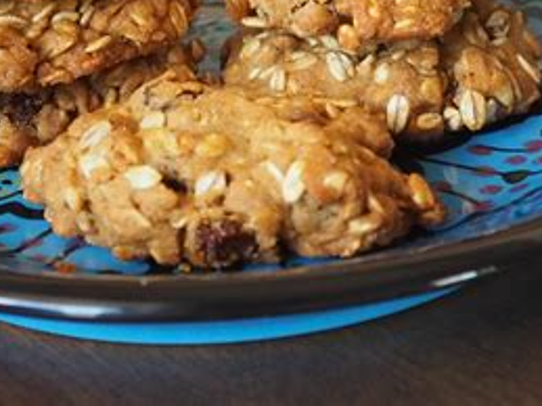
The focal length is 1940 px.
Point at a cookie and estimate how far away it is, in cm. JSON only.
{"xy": [222, 178], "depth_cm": 37.0}
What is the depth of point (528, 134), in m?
0.433
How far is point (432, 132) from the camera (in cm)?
42.9
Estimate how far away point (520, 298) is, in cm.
37.5
